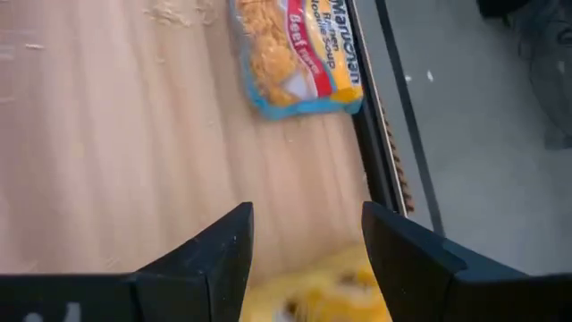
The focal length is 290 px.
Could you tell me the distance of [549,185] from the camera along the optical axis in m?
1.906

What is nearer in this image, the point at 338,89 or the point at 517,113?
the point at 338,89

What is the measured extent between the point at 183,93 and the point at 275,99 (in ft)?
0.241

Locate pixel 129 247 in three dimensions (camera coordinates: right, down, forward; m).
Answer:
(-0.107, 0.059, 0.200)

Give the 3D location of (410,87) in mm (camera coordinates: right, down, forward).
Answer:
(677, -398, 1538)

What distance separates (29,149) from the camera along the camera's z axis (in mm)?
185

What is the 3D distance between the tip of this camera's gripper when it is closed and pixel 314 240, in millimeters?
159

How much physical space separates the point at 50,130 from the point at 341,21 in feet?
0.801

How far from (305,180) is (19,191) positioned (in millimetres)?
203

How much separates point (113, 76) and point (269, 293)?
0.633ft

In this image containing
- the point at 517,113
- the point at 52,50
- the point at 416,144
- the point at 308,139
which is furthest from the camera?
the point at 517,113

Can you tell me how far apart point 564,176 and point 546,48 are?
89.7cm

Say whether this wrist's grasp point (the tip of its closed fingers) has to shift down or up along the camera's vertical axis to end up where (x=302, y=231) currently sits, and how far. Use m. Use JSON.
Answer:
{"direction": "down", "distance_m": 0.042}

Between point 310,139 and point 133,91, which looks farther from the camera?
point 310,139

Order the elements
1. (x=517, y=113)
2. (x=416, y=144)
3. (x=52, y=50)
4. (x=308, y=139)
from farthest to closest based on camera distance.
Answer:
(x=517, y=113) → (x=416, y=144) → (x=308, y=139) → (x=52, y=50)

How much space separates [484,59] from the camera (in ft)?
6.011

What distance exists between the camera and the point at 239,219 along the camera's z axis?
8.7 centimetres

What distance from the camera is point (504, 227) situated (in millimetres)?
1664

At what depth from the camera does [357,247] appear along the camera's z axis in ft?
0.885

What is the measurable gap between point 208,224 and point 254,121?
0.308 ft

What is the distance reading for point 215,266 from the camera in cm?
6.2

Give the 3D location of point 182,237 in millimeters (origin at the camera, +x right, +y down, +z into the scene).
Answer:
(-75, 56, 215)

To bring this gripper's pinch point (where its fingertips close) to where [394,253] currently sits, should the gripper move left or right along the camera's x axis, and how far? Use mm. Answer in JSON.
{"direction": "right", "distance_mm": 21}

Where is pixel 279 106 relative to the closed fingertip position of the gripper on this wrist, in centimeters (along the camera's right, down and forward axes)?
(-1.4, -6.2, 12.1)

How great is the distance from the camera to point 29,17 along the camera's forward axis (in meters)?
0.196

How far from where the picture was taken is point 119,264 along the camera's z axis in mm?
196

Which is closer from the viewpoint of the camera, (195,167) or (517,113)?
(195,167)
